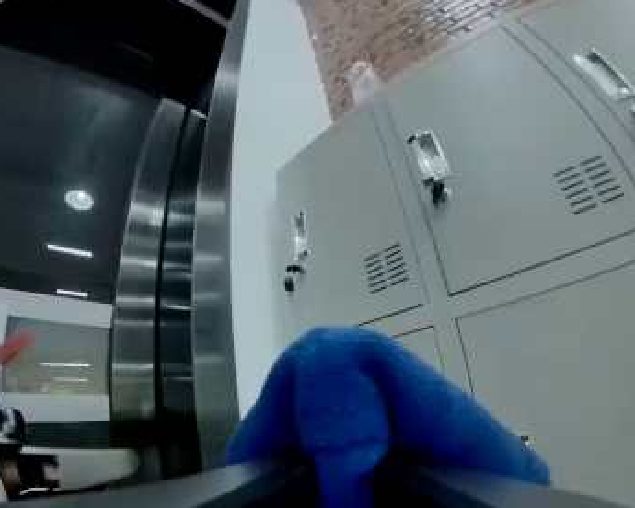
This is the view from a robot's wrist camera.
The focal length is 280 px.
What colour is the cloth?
The cloth is blue.

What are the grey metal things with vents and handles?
They are lockers or cabinet doors.

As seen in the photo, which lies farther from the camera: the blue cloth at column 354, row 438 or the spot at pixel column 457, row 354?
spot at pixel column 457, row 354

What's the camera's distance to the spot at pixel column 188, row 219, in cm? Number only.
54.2

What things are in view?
Cloth, lockers, keys, metal door frame, brick wall, ceiling lights

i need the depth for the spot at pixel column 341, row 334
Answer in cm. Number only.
9.0

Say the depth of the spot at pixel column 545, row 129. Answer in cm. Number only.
28.6

